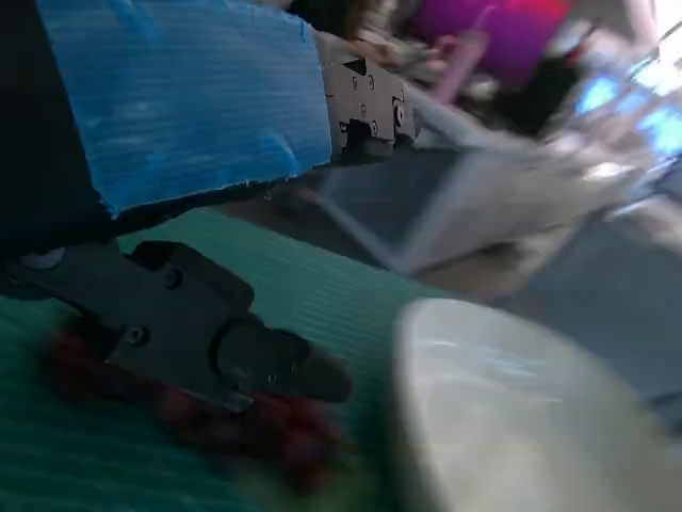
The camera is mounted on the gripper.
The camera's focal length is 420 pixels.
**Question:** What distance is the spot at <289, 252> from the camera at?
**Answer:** Maybe 413 millimeters.

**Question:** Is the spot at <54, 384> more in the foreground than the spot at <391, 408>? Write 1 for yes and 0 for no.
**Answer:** 1

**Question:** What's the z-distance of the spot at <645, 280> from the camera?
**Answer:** The spot at <645, 280> sits about 961 millimeters away.

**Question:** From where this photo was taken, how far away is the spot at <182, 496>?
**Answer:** About 193 millimeters.

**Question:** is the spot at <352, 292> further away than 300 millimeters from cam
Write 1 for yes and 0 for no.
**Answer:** 1

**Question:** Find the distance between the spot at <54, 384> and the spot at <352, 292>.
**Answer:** The distance is about 255 millimeters.

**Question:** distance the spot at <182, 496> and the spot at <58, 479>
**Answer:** I get 53 millimeters.

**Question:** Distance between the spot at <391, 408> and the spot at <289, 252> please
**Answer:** 195 millimeters or so.

